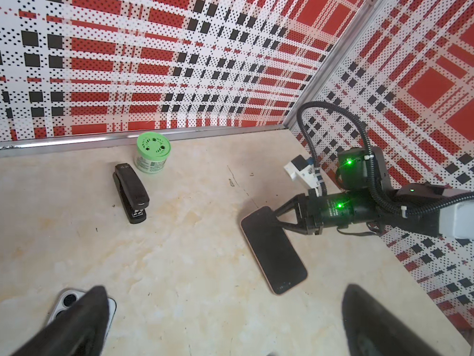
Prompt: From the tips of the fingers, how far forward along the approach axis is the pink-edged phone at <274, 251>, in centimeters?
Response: 29.6 centimeters

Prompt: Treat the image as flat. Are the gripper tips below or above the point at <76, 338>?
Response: Above

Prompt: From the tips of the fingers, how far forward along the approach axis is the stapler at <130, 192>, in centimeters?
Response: 27.7 centimeters

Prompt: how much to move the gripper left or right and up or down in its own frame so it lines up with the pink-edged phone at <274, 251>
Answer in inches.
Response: Right: 4.0 inches, down: 10.9 inches

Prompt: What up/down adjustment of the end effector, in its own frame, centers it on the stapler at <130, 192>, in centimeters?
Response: Down: 13.2 centimeters

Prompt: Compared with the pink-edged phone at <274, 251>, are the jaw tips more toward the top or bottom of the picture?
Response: Bottom

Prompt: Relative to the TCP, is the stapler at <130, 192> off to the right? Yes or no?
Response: No

